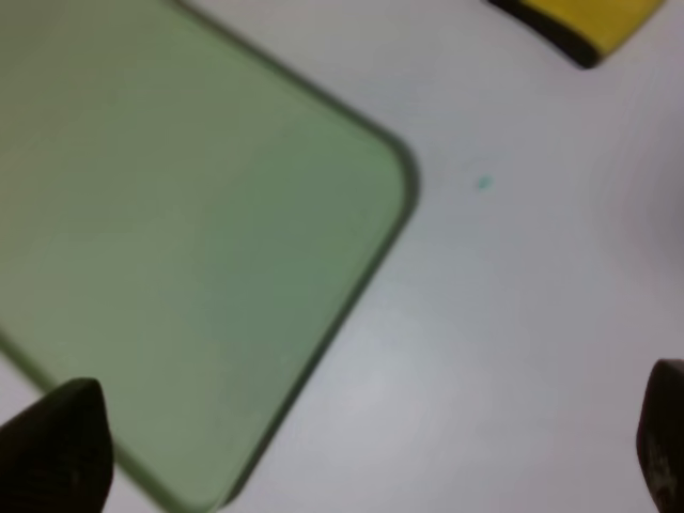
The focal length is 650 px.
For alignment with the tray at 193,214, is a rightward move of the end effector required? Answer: no
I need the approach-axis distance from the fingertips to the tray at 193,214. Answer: 29.9 centimetres forward.
